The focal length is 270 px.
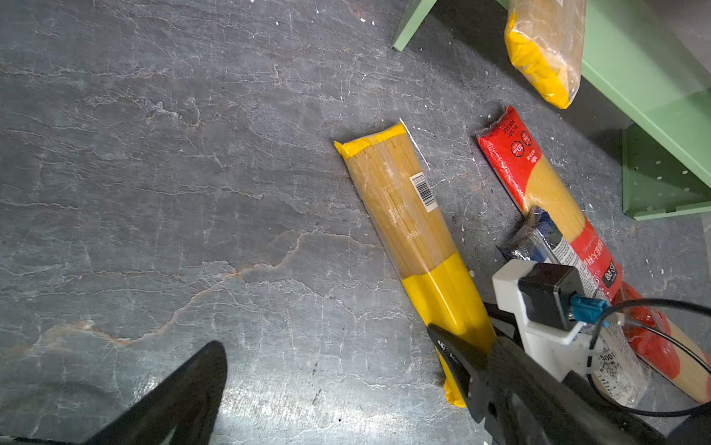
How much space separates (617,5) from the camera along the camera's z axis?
12.34 inches

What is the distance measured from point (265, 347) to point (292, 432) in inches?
2.69

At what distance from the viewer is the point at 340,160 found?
28.4 centimetres

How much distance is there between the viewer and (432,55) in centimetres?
35.7

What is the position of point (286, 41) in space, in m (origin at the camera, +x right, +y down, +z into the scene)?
(-0.074, -0.183, 0.281)

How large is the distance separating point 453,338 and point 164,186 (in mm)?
286

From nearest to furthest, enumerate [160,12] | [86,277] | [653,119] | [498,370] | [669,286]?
[498,370] < [86,277] < [160,12] < [653,119] < [669,286]

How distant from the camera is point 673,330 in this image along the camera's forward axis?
41.8 cm

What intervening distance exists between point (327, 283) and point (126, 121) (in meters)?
0.213

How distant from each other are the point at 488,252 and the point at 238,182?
29.9 cm

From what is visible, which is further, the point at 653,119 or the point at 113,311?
the point at 653,119

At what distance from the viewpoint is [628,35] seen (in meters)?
0.310

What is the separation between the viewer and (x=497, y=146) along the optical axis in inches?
13.48

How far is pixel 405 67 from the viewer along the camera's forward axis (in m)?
0.337

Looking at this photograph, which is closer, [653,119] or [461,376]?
[461,376]

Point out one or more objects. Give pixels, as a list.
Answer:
- yellow-and-clear packet [411,226]

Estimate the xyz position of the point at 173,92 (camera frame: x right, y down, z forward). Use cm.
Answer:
(-16.2, -10.9, 23.5)

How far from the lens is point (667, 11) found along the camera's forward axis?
1.527 ft
